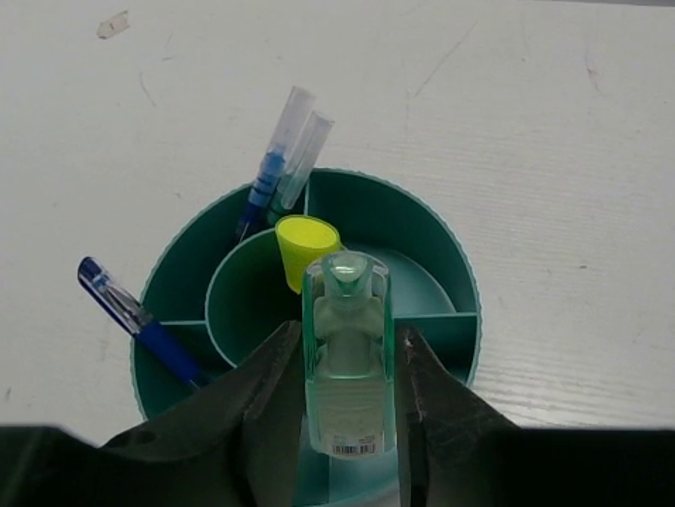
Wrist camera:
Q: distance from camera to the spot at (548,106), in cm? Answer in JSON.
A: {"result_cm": 36.8}
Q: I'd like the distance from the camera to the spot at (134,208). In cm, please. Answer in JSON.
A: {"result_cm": 39.4}
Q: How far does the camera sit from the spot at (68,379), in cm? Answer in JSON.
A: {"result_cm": 34.8}
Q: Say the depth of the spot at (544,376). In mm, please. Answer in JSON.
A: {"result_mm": 294}
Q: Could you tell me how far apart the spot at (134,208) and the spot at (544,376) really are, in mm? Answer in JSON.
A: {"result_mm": 290}
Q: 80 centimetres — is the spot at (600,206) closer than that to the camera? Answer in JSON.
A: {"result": true}
